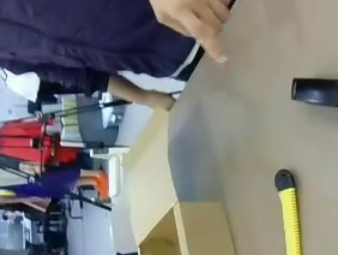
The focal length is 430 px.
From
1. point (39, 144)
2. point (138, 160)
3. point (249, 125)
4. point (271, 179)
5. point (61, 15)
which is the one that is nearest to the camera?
point (271, 179)

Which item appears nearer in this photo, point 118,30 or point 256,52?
point 256,52

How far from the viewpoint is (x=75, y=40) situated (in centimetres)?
83.2

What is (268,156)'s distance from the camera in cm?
61.6

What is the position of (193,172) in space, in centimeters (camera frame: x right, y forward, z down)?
(4.8, 84.4, 8.7)

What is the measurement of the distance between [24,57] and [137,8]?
25.0 cm

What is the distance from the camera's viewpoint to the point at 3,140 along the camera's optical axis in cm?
410.1

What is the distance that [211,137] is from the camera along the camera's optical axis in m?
0.781

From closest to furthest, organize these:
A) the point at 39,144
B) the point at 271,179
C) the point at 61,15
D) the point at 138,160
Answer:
the point at 271,179 → the point at 61,15 → the point at 138,160 → the point at 39,144

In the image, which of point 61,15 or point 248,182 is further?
point 61,15

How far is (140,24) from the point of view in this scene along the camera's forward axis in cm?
85.1

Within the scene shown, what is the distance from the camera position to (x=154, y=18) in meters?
0.851

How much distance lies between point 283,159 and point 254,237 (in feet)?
0.444

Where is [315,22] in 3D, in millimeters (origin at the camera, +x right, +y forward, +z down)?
(189, 534, -140)

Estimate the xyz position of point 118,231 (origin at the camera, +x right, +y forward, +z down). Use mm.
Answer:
(-157, 1300, 317)

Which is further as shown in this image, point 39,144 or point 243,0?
point 39,144

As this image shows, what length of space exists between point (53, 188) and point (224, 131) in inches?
154.45

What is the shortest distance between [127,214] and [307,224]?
0.763 m

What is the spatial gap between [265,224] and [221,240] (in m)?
0.103

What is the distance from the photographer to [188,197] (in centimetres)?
86.1

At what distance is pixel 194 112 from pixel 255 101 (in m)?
0.211

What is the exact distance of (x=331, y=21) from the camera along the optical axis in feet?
1.657

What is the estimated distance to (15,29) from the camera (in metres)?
0.805
